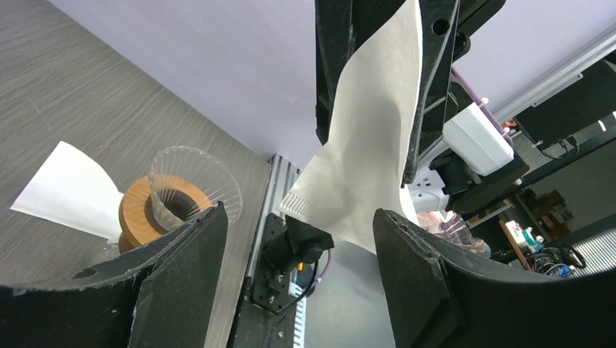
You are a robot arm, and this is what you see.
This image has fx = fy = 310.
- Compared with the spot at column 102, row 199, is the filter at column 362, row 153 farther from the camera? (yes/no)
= no
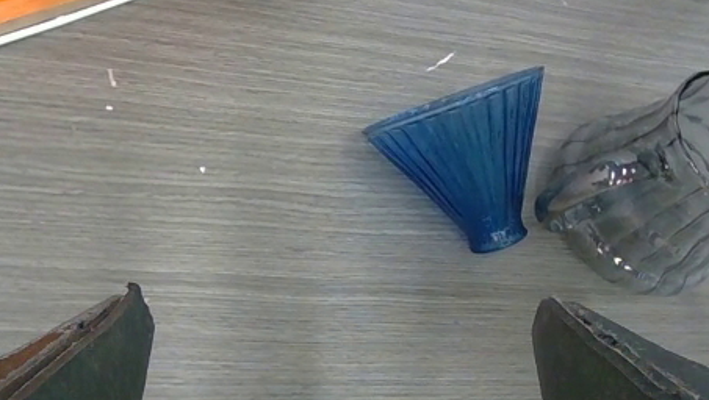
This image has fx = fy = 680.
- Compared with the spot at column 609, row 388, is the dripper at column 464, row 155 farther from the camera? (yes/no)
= yes
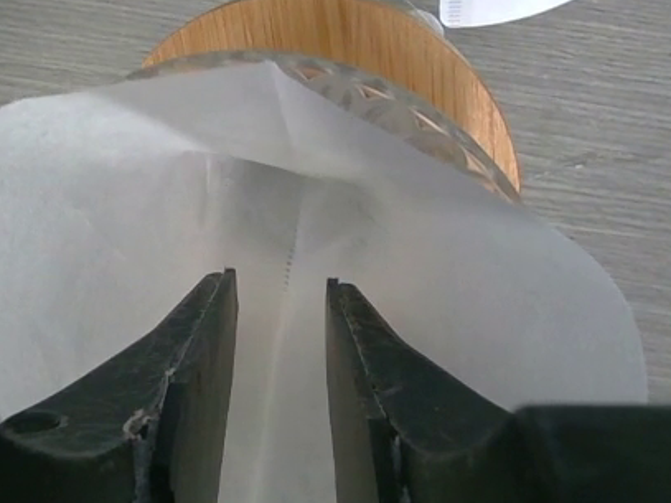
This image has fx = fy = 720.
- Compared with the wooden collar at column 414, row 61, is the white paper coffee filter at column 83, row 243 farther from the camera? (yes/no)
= no
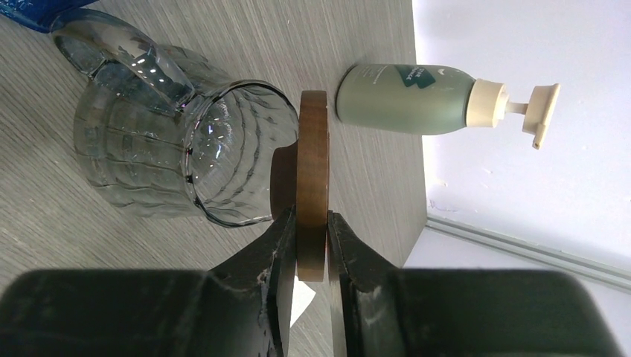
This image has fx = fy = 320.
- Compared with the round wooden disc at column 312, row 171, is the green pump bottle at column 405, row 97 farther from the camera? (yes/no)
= yes
